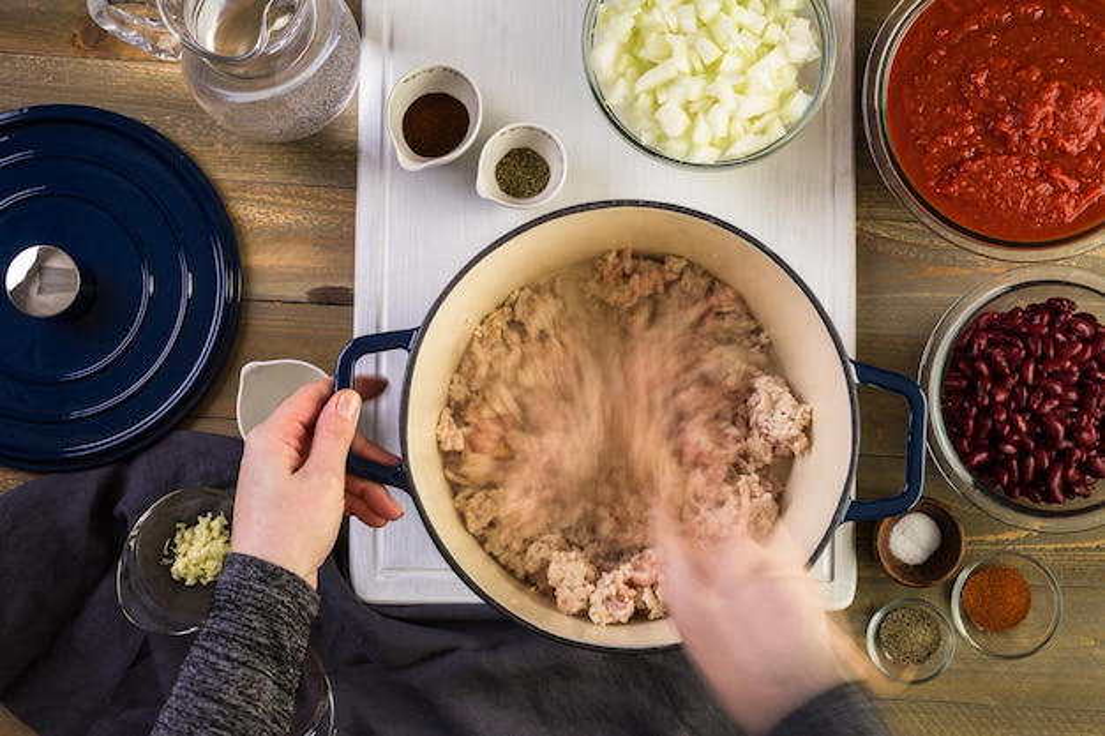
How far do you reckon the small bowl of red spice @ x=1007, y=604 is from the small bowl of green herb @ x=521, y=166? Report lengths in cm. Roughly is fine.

43 cm.

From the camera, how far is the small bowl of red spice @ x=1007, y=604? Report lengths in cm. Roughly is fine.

105 cm.

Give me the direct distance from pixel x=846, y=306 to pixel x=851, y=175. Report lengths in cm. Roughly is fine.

9 cm.

